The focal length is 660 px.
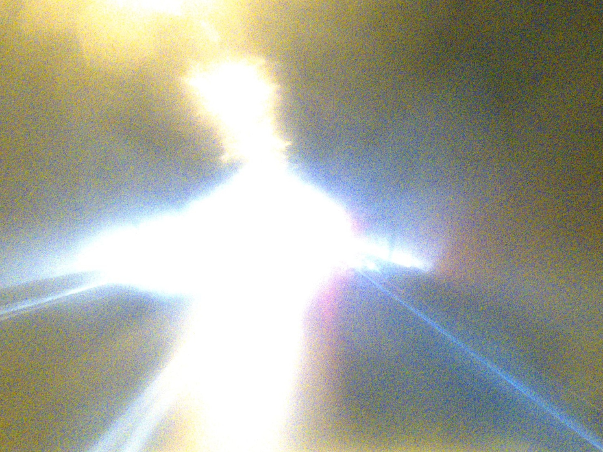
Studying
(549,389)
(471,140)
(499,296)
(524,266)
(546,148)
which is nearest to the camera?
(549,389)

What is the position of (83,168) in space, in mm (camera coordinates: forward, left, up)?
(19856, 6544, 1664)

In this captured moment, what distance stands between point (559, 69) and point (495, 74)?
2.71 metres

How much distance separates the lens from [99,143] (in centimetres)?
2037

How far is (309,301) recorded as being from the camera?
27519mm

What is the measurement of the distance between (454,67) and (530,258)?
478 cm

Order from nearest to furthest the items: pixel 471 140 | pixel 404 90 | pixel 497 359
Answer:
pixel 497 359 → pixel 471 140 → pixel 404 90

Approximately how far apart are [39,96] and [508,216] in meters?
10.9

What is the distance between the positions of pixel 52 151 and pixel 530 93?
12.0 m

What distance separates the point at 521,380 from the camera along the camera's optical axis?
6549mm

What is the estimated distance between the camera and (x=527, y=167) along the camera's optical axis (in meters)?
11.4

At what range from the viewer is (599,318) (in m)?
8.27

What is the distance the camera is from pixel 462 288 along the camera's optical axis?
47.2 feet

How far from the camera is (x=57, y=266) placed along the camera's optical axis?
1750cm

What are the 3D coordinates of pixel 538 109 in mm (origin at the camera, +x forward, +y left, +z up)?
(10482, -3817, 1789)

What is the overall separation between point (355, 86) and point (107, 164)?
360 inches

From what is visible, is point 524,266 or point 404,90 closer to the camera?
point 524,266

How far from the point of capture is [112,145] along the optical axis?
21670 millimetres

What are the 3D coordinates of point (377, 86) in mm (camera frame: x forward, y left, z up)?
(17330, -2028, 3526)

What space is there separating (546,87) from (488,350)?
171 inches

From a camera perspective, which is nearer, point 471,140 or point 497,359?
point 497,359

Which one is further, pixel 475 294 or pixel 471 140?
pixel 471 140

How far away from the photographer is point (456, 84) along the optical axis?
47.0ft
